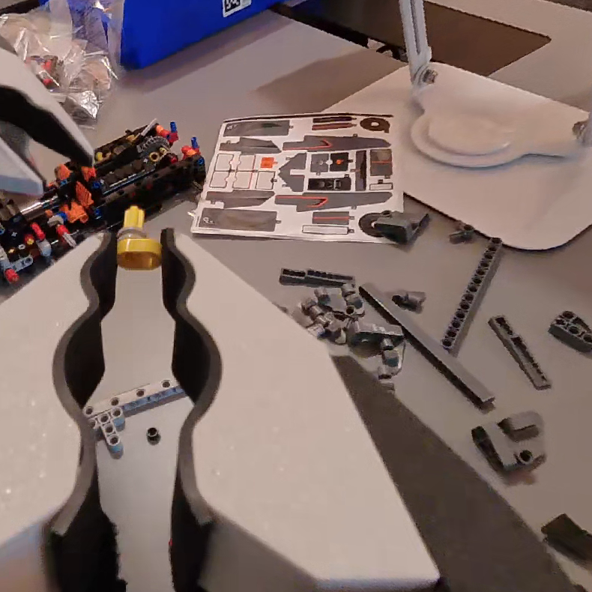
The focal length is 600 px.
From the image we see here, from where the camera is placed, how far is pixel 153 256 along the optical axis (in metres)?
0.139

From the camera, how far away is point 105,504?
1.004 ft

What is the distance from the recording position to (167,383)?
355 mm

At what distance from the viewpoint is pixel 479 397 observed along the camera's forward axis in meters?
0.359

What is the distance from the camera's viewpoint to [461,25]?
67.0 centimetres

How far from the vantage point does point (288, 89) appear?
596 millimetres

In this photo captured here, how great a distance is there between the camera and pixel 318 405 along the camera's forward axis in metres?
0.088
